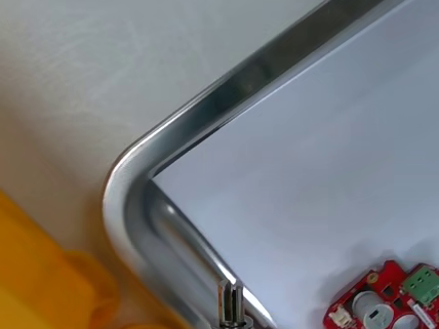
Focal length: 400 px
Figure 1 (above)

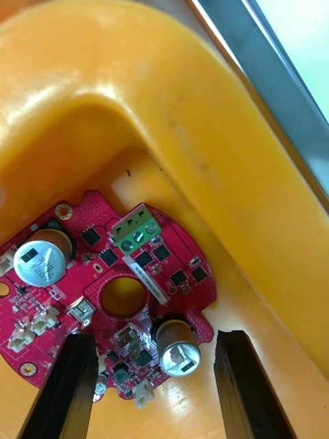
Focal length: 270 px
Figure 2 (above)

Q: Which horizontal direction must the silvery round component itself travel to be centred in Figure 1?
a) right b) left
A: b
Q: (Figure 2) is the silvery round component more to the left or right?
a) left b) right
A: a
